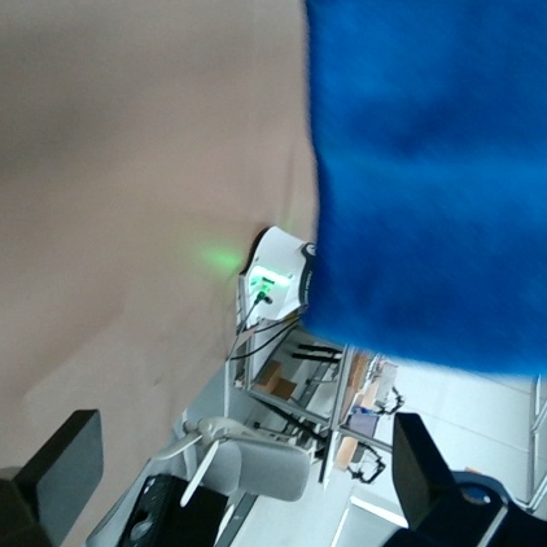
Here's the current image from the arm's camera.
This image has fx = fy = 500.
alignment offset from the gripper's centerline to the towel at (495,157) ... Right 93 millimeters / up 96 millimeters.
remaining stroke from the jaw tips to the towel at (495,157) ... 35 millimeters.
